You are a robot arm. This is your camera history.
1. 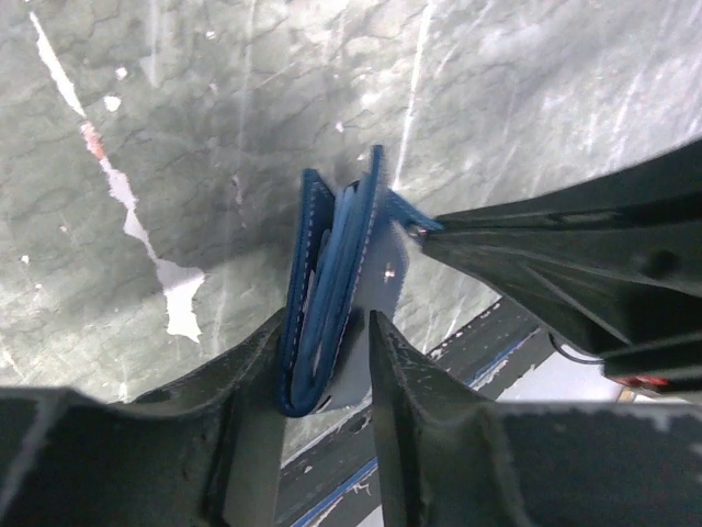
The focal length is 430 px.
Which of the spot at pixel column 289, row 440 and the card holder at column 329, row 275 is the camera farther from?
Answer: Farther: the spot at pixel column 289, row 440
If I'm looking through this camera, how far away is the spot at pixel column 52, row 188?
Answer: Close to 122 mm.
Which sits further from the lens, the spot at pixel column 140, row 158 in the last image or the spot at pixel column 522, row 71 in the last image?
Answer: The spot at pixel column 522, row 71 in the last image is more distant.
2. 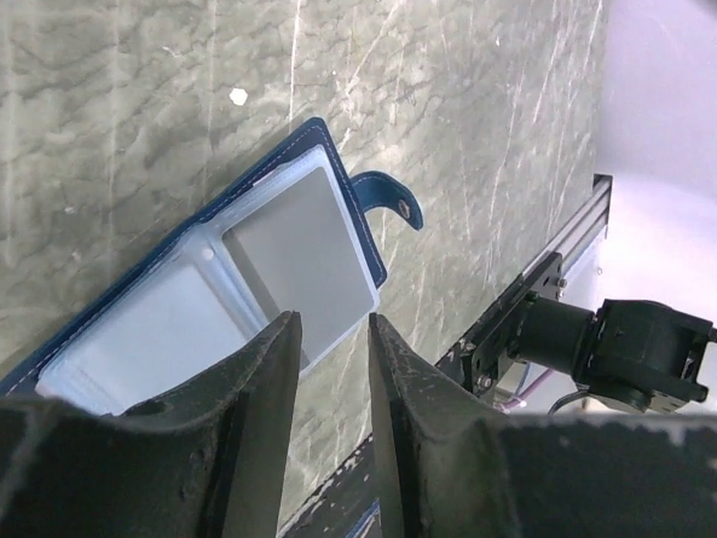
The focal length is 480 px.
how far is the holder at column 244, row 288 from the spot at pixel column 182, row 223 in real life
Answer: Roughly 36 mm in a straight line.
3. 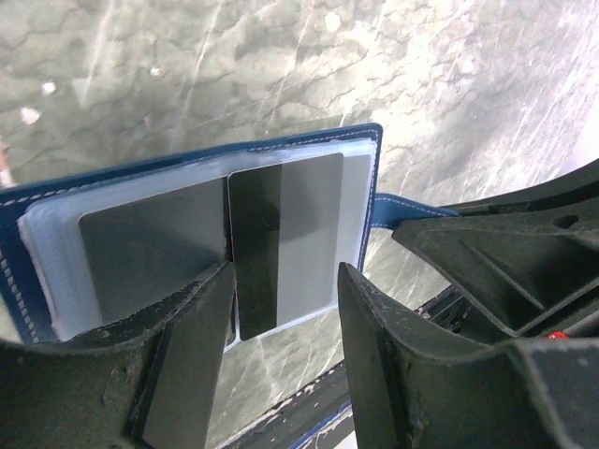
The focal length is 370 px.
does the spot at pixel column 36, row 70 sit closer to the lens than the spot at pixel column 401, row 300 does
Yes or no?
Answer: Yes
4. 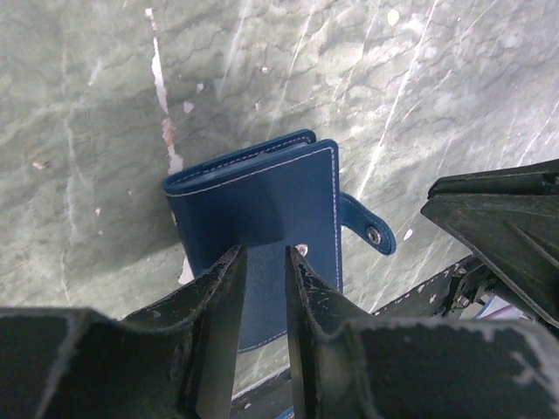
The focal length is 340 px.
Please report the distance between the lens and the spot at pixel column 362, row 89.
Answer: It's roughly 176 mm from the lens.
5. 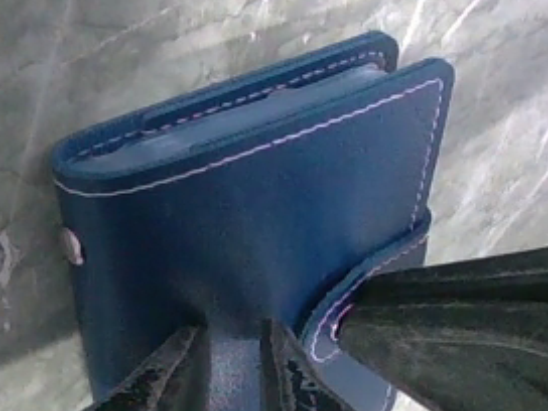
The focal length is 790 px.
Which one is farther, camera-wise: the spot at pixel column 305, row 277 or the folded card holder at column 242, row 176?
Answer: The more distant is the spot at pixel column 305, row 277.
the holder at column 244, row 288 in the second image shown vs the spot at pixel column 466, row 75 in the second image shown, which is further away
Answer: The spot at pixel column 466, row 75 in the second image shown is deeper.
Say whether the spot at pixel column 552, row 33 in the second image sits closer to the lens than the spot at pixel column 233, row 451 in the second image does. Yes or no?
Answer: No
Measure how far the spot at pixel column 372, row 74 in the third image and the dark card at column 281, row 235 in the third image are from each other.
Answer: About 89 mm apart.
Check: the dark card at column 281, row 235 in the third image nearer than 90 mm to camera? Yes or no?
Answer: No
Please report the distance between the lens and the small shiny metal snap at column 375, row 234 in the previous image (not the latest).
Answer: About 167 mm.
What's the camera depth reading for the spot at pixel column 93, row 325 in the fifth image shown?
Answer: The spot at pixel column 93, row 325 in the fifth image shown sits about 136 mm away.
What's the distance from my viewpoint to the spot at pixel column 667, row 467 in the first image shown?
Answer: 31 mm from the camera.
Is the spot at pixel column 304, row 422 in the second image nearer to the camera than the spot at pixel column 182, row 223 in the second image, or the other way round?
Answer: It's the spot at pixel column 182, row 223 in the second image.
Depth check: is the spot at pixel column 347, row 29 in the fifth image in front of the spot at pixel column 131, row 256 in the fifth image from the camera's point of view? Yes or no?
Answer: No
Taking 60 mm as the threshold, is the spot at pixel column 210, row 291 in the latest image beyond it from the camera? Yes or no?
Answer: Yes
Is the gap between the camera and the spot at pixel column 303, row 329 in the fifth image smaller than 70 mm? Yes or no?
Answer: No
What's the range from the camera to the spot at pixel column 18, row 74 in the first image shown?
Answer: I'd estimate 108 mm.
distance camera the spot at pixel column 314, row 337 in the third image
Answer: The depth is 237 mm.
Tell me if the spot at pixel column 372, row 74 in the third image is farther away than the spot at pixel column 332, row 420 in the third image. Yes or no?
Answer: No
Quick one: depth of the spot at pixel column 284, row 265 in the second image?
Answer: The spot at pixel column 284, row 265 in the second image sits about 205 mm away.
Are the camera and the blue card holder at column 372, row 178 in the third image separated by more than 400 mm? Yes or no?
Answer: No
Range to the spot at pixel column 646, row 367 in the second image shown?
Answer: Roughly 359 mm from the viewpoint.
